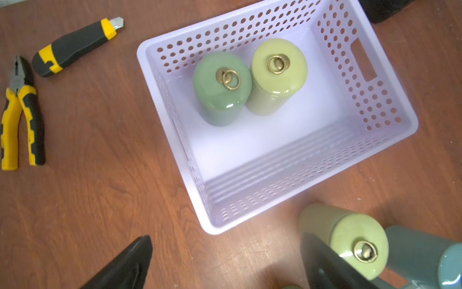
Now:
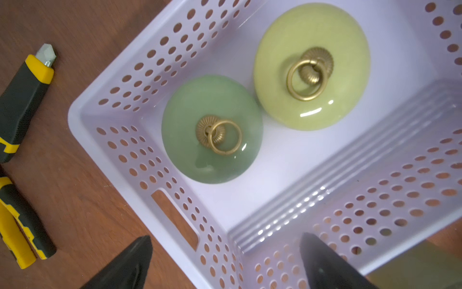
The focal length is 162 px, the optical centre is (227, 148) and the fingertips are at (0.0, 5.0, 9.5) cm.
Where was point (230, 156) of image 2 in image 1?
[230, 92]
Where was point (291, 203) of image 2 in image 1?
[253, 172]
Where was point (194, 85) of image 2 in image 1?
[220, 53]
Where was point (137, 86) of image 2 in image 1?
[180, 52]
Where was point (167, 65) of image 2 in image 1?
[201, 49]
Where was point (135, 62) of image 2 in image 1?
[189, 36]
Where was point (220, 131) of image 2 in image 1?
[229, 76]
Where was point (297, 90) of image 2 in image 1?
[272, 68]
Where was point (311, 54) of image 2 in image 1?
[280, 55]
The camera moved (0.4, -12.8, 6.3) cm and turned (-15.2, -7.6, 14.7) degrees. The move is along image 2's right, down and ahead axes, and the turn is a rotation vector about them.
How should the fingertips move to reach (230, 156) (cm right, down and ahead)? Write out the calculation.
Same point in image 1: (230, 92)
Lens distortion: small
Corrected for the turn = (230, 92) rotated by (15.2, 7.6, -14.7) degrees = (231, 36)
Parallax in y = 36 - 156 = -120 px
Pixels from centre = 36 - 148 = -112 px
Depth = (focal length * move down - pixels from centre * move ahead) / parallax = (162 * (-12.8) - (-112) * 6.3) / (-120) = (-2073.6 - (-705.6)) / (-120) = -1368 / (-120) = 11.4 cm
Right of the camera = (x - centre x) * depth / focal length = (230 - 227) * 11.4 / 162 = 0.2 cm
Down from the camera = (y - centre y) * depth / focal length = (156 - 148) * 11.4 / 162 = 0.6 cm
From the fingertips = (right, down, depth) - fingertips = (0.2, 0.6, 11.4) - (0.0, 5.0, 9.5) = (0.2, -4.4, 1.9) cm
Is that point where the fingertips would close? no
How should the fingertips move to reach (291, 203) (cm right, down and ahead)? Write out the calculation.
Same point in image 1: (253, 172)
Lens distortion: small
Corrected for the turn = (253, 172) rotated by (15.2, 7.6, -14.7) degrees = (275, 119)
Parallax in y = 119 - 203 = -84 px
Pixels from centre = 119 - 148 = -29 px
Depth = (focal length * move down - pixels from centre * move ahead) / parallax = (162 * (-12.8) - (-29) * 6.3) / (-84) = (-2073.6 - (-182.7)) / (-84) = -1890.9 / (-84) = 22.5 cm
Right of the camera: about 8.8 cm
Down from the camera: about 7.2 cm
From the fingertips = (right, down, depth) - fingertips = (8.8, 7.2, 22.5) - (0.0, 5.0, 9.5) = (8.8, 2.2, 13.0) cm
Is that point where the fingertips would close? no
